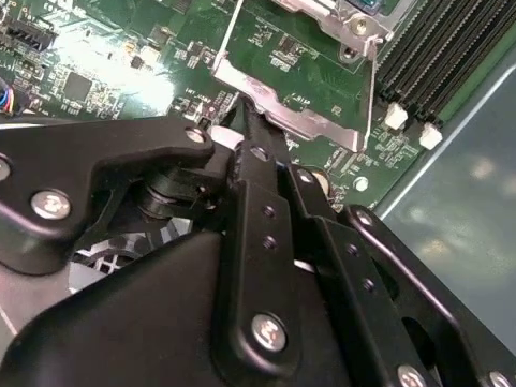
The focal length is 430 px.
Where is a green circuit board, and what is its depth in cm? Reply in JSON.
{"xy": [129, 57], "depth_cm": 18.9}
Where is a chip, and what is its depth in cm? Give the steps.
Location: (76, 89)
Opposite edges: (70, 99), (82, 76)
Size in the image = sqrt((82 - 70)**2 + (99 - 76)**2) = 26 px
Physical size ~ 1.2 cm
Depth = focal length * physical size / size in the image = 430 * 1.2 / 26 = 19.8 cm
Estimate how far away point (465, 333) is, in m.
0.089
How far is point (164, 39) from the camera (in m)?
0.186
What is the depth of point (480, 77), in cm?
19.5
